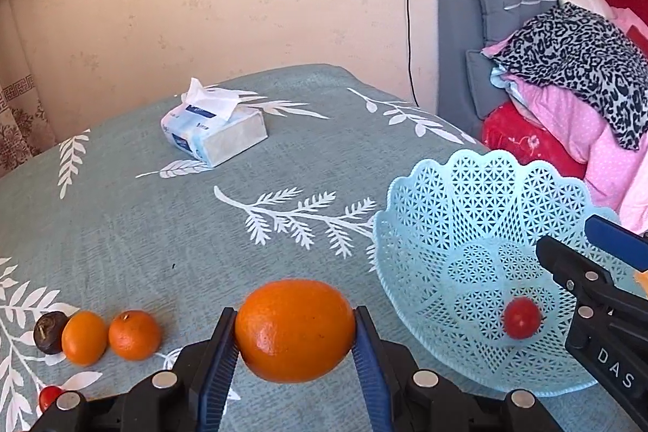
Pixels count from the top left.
If a depth cutoff kept only the closer of the dark wrinkled fruit seen at (49, 326) and the orange seen at (293, 326), would the dark wrinkled fruit seen at (49, 326) be cut out?
yes

Would a block dropped immediately to the image-left of the red fruit seen at (522, 317) crowd the space between the red fruit seen at (522, 317) and the dark wrinkled fruit seen at (49, 326)?
yes

With pixel x growing to the right, is the x of the red fruit seen at (522, 317) minus the x of the orange seen at (293, 326) negative or positive?
positive

Which side of the orange seen at (293, 326), right or left in the camera view, faces away from the dark wrinkled fruit seen at (49, 326)?
right

A shout from the camera bounces off each object. Which of the orange seen at (293, 326) or the red fruit seen at (522, 317) sends its echo back slower?
the red fruit

